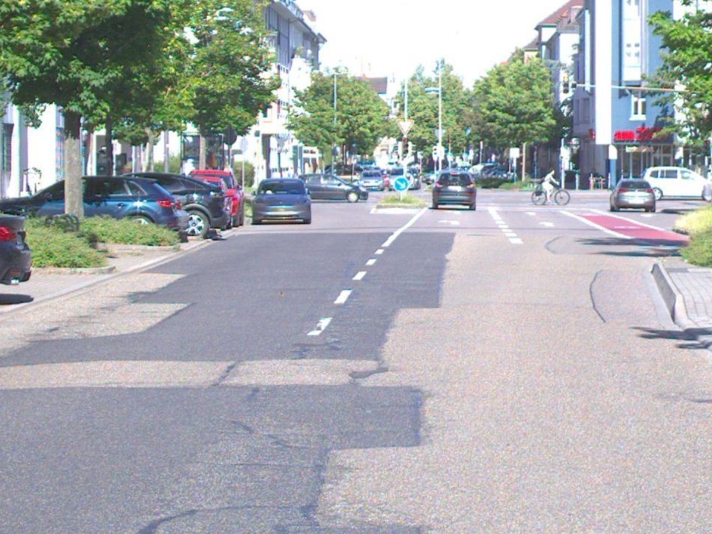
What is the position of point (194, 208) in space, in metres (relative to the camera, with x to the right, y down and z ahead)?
(-3.33, -1.20, 52.81)

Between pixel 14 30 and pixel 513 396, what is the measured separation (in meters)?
23.6

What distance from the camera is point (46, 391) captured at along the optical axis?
55.9 ft

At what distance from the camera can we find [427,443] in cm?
1403

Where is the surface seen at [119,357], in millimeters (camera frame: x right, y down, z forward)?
(-1865, 706, 20196)

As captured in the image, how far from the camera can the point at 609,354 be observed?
20.5 metres

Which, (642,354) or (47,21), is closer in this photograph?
(642,354)

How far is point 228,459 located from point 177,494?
1.48 metres

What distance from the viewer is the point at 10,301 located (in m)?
27.9

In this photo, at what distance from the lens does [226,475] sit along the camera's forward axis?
12.4 metres

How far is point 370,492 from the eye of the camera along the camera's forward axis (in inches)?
468

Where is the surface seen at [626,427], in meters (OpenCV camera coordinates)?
(1.58, 0.93, 14.82)

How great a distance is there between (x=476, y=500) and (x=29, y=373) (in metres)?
7.64

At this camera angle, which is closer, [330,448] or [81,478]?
[81,478]

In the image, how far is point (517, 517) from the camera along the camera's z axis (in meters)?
11.0

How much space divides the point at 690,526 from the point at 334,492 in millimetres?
1800

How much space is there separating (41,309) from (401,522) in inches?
680

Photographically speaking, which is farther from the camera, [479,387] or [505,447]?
[479,387]

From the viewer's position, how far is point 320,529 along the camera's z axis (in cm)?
1079

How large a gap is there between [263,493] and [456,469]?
1.40 m

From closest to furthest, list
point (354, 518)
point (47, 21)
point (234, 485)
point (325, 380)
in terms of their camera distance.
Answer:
point (354, 518) < point (234, 485) < point (325, 380) < point (47, 21)

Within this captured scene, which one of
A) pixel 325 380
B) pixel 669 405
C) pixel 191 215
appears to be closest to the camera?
pixel 669 405

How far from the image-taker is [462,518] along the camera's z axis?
1101 cm
